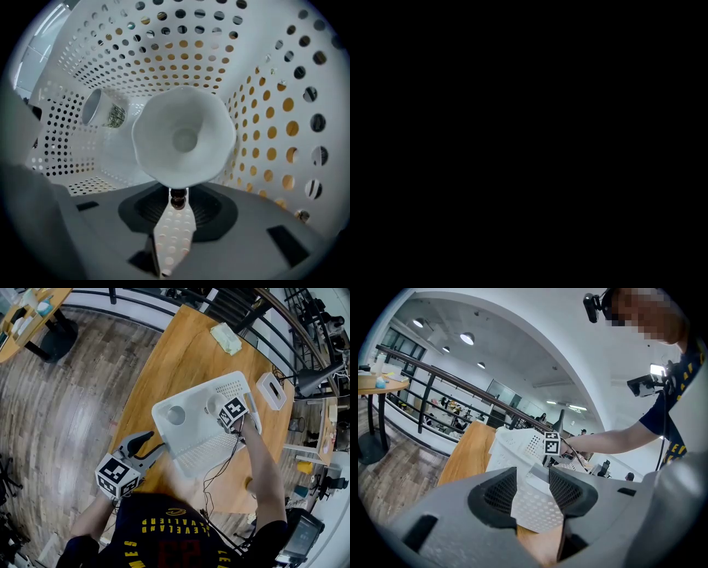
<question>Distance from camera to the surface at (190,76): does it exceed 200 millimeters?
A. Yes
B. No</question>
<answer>B.</answer>
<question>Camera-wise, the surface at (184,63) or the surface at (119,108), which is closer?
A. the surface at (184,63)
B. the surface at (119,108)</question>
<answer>A.</answer>
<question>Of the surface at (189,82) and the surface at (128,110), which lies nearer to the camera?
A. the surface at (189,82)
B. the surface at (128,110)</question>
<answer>A.</answer>
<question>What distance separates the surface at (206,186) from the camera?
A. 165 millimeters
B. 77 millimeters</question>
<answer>B.</answer>
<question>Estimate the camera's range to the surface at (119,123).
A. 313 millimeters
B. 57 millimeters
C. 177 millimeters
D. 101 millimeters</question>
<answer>C.</answer>
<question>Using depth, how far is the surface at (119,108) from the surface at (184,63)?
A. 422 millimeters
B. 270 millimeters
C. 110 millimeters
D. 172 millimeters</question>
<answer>D.</answer>
